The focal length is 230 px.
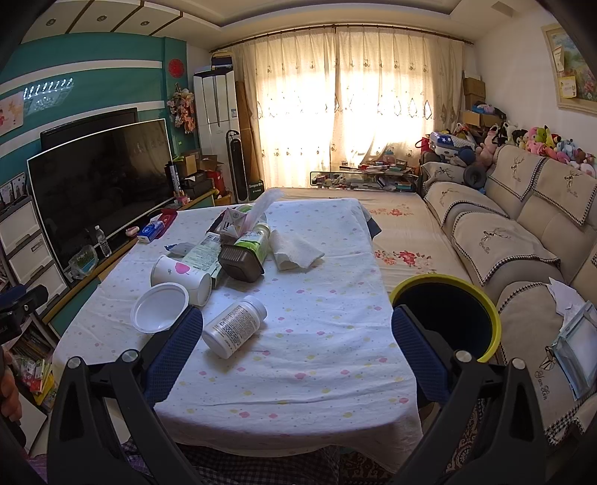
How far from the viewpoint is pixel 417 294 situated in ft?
1.381

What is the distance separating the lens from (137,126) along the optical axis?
148.0 cm

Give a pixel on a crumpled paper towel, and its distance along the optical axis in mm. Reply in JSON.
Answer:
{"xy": [295, 250], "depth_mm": 425}

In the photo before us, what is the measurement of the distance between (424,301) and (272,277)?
324mm

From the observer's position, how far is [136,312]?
0.259 meters

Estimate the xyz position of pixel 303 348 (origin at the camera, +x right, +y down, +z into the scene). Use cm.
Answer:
(0.9, 12.9, 26.3)

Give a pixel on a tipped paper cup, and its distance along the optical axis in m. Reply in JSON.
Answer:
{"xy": [183, 278], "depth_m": 0.308}

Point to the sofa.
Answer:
(522, 239)

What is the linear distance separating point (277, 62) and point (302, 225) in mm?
2888

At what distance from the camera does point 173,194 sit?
6.817 feet

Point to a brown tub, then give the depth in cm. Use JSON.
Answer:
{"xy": [241, 263], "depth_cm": 34.5}

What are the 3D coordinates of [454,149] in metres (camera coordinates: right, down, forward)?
(1.587, -0.948, 1.761)

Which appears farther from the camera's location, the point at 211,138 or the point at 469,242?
the point at 211,138

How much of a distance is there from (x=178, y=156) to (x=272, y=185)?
4.588 feet

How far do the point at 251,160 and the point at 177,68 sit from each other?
164.9 centimetres

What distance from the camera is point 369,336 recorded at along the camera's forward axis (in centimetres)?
26.7

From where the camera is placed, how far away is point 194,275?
12.47 inches

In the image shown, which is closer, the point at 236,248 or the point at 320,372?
the point at 320,372

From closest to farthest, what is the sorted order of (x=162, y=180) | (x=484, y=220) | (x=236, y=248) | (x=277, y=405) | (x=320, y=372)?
(x=277, y=405)
(x=320, y=372)
(x=236, y=248)
(x=484, y=220)
(x=162, y=180)

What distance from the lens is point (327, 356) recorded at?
0.249m

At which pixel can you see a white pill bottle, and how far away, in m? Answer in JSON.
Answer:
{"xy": [235, 327], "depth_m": 0.249}

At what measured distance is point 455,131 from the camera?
201.6 cm
